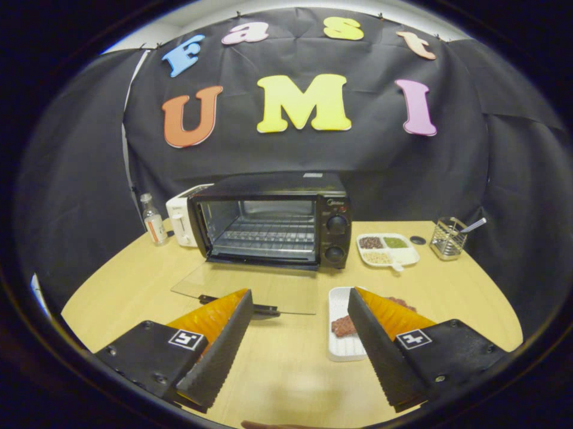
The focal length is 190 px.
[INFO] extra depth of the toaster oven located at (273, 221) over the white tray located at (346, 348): 37 cm
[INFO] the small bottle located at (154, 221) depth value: 51 cm
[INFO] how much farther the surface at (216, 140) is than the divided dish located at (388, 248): 25 cm
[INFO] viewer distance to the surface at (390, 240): 47 cm
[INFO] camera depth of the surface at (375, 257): 41 cm
